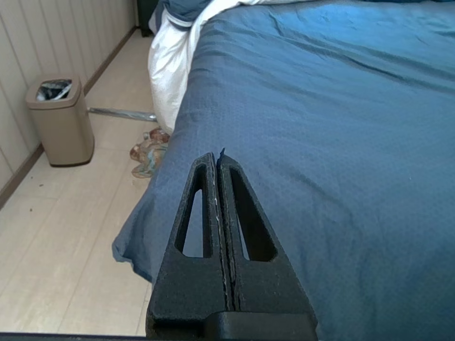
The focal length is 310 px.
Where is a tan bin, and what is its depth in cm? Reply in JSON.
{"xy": [60, 115], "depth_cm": 97.3}
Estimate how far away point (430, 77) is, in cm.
54.1
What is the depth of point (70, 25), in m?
1.25
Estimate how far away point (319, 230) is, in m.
0.36
